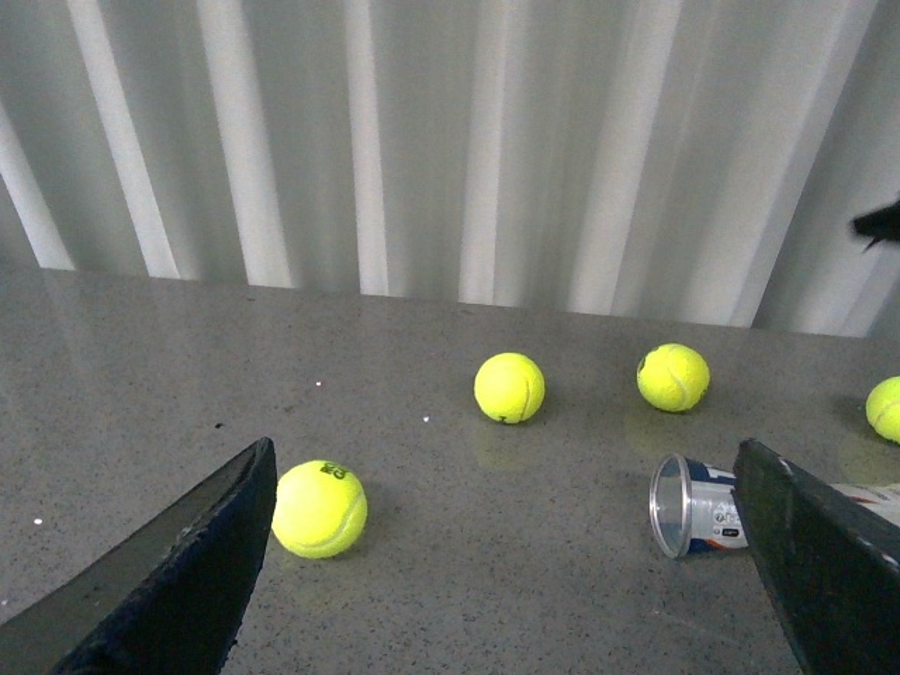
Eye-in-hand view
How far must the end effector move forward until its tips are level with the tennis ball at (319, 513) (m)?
0.193m
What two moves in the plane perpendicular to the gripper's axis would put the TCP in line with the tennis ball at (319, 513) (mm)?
left 96mm, then down 217mm
